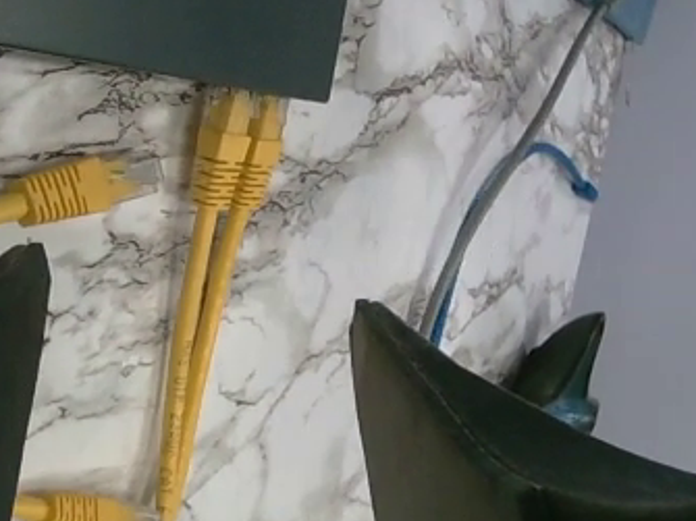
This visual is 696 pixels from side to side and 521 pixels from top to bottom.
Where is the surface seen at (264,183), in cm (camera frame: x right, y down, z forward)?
(-2.5, -2.3, 23.9)

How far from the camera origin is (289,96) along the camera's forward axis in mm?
219

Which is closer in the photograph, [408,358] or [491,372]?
[408,358]

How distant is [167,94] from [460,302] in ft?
0.91

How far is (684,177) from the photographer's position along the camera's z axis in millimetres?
684

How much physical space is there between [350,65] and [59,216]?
0.15 metres

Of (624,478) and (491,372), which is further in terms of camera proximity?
(491,372)

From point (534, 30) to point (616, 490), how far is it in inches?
16.41

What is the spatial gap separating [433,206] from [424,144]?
3.8 cm

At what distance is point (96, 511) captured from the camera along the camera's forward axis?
0.21m

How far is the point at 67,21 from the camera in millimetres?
147

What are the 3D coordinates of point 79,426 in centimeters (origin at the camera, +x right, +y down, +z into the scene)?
(-7.3, 4.5, 21.5)

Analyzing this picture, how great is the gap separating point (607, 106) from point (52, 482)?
1.778ft

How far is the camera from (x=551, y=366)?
574 mm

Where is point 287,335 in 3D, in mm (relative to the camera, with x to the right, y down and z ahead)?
(-23, 27, 302)

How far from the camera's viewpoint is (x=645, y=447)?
728 mm

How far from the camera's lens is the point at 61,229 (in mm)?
191

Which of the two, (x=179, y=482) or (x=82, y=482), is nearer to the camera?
(x=82, y=482)

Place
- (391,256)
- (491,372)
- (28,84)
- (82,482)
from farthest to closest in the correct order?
(491,372), (391,256), (82,482), (28,84)

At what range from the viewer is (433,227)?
0.40 m

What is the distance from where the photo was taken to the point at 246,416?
0.950 feet

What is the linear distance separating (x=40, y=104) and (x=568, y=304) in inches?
22.23

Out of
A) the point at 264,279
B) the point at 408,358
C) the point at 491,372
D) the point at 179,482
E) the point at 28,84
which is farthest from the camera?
the point at 491,372
